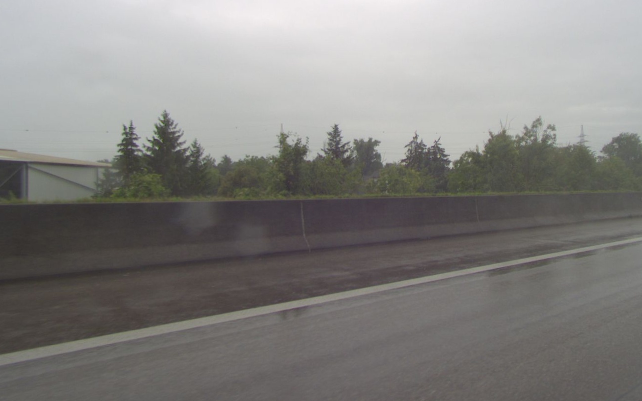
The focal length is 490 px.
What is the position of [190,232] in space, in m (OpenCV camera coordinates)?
(-2.48, 0.57, 9.53)

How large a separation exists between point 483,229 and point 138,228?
10.2 meters

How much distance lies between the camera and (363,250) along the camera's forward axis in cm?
1124

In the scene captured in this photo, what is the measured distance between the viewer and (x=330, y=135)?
1980 inches

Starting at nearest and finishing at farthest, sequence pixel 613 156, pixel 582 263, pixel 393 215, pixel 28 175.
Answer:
pixel 582 263, pixel 393 215, pixel 613 156, pixel 28 175

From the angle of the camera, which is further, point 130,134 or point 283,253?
point 130,134

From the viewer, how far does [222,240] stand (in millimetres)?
9888

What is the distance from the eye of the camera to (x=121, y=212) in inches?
348

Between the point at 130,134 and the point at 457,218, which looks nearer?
the point at 457,218

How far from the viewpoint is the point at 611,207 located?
20910mm

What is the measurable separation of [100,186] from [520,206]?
117ft

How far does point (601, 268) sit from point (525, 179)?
27.0m

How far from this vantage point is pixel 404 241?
41.9 feet

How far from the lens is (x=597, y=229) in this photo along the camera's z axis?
1596 cm

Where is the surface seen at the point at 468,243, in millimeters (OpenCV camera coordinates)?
(3765, 1064, 12392)

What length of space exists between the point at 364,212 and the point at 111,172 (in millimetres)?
35164

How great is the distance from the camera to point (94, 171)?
4790 centimetres

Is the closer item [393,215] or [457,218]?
[393,215]

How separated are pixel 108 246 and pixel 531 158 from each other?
26.0m

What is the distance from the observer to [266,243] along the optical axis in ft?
34.1

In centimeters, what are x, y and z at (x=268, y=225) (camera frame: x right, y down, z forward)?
(-110, 51, 1056)

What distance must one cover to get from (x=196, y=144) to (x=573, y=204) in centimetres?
3669

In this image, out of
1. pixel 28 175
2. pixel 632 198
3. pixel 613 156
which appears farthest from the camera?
pixel 28 175
